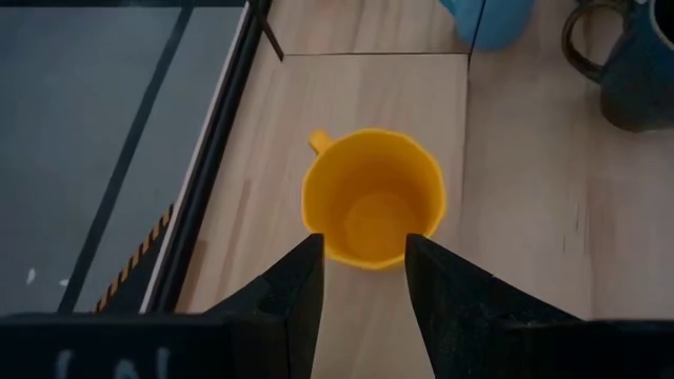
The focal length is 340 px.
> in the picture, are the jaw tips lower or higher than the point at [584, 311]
In the picture, the jaw tips appear higher than the point at [584, 311].
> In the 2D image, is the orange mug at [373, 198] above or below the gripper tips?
In the 2D image, the orange mug at [373, 198] is above the gripper tips.
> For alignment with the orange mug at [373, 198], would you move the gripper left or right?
I'm going with right.
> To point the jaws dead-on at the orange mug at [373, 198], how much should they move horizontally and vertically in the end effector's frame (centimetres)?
In gripper coordinates, pointing the fingers straight at the orange mug at [373, 198] calls for a shift of 1.8 centimeters to the right and 4.8 centimeters down.
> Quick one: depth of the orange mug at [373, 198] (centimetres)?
The camera is 28.9 centimeters from the orange mug at [373, 198].
